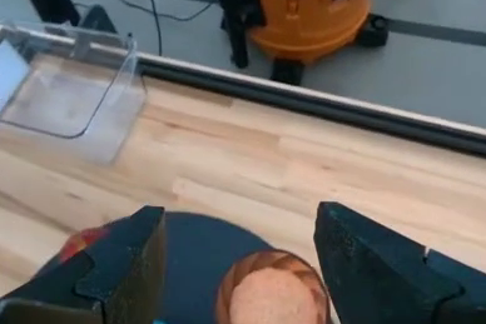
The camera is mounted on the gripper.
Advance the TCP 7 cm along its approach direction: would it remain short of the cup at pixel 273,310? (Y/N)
Y
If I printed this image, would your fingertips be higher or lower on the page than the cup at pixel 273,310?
higher
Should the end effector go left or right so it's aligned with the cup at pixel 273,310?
right
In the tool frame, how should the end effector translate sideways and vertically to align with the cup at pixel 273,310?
4.2 cm to the right / 18.2 cm down
